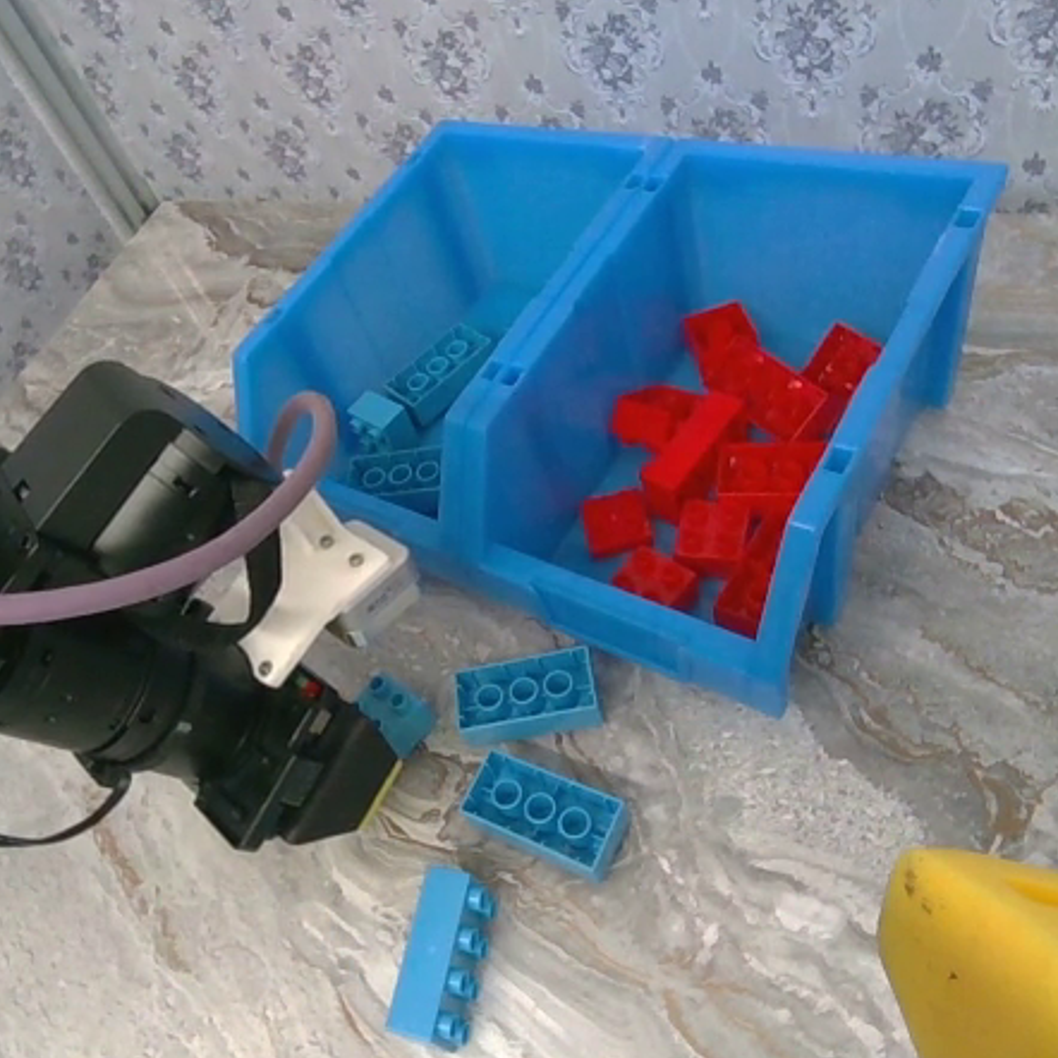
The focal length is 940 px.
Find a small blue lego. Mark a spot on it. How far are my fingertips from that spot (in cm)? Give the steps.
Where the fingertips would meet: pixel (425, 903), depth ≈ 9.3 cm
Small blue lego: pixel (398, 712), depth ≈ 43.6 cm
Ahead = object depth - fingertip depth = 43.6 - 9.3 = 34.3 cm
Right of the fingertips ≈ -0.9 cm
Down from the fingertips ≈ 4.0 cm
Straight-line distance = √(ahead² + right² + down²) = √(34.3² + (-0.9)² + 4.0²) = 34.5 cm
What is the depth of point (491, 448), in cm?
40.7
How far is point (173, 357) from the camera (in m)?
0.704
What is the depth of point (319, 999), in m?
0.396
